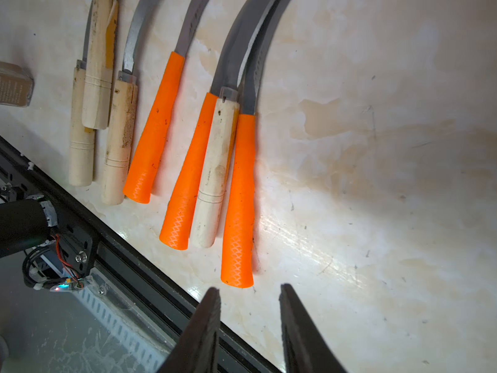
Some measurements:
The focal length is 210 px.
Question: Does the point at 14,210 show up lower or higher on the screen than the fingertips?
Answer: In the photo, the point at 14,210 appears higher than the fingertips.

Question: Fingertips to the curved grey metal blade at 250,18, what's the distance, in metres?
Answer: 0.194 m away.

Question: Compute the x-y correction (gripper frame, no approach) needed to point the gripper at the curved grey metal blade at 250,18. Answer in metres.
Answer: Move 0.002 m left and 0.123 m up.

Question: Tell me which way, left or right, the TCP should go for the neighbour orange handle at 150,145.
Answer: left

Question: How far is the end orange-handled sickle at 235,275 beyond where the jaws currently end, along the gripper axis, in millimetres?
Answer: It's 73 mm.

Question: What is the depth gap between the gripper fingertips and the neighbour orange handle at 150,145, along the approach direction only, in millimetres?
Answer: Roughly 144 mm ahead of the tips.

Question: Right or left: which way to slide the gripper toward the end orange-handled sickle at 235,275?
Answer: left

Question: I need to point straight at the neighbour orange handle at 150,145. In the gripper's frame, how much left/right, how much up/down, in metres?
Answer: Go 0.105 m left and 0.022 m up.

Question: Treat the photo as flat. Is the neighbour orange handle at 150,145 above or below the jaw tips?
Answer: In the photo, the neighbour orange handle at 150,145 is above the jaw tips.

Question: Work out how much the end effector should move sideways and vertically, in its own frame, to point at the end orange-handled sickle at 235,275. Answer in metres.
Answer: Go 0.015 m left and 0.070 m down.

